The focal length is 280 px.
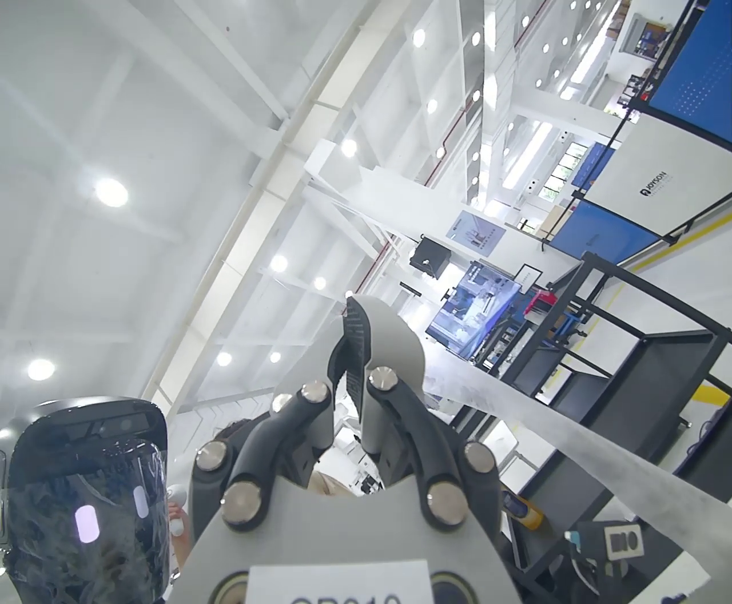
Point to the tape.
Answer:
(571, 433)

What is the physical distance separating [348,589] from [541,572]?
103.2 cm

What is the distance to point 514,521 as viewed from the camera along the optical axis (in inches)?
34.36

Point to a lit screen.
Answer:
[474, 308]

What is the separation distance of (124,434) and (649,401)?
3.680 ft

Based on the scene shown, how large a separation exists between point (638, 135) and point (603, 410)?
2542 millimetres

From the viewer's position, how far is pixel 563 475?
866 mm

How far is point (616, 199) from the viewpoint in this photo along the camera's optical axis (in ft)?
8.887

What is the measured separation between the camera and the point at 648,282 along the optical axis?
0.625 metres

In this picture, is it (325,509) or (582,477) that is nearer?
(325,509)

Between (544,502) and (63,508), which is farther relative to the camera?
(544,502)

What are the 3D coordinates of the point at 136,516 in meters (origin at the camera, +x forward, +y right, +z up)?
(0.285, -0.241, -0.236)

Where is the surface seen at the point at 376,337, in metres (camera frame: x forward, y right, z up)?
(0.100, 0.006, -0.014)

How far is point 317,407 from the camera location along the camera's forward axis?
8.0 centimetres

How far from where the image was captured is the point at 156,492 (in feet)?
1.041

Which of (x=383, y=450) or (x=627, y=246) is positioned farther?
(x=627, y=246)

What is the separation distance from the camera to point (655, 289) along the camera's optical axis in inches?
24.35

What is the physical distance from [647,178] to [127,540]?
3.760m

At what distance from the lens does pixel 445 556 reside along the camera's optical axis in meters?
0.051
